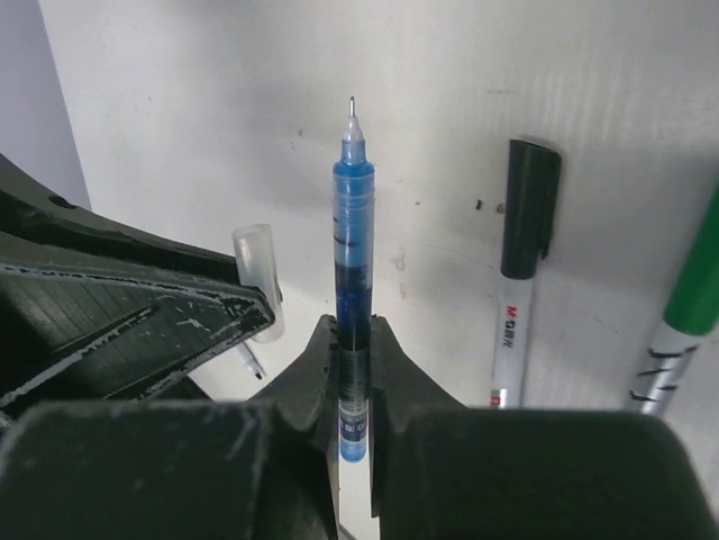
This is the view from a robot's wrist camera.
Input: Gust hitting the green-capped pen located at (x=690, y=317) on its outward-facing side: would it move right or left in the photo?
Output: Left
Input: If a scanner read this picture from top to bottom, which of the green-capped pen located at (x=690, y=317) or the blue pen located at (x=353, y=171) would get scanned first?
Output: The blue pen
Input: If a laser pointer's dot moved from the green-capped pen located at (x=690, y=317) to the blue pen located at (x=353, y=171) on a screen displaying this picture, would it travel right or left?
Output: Left
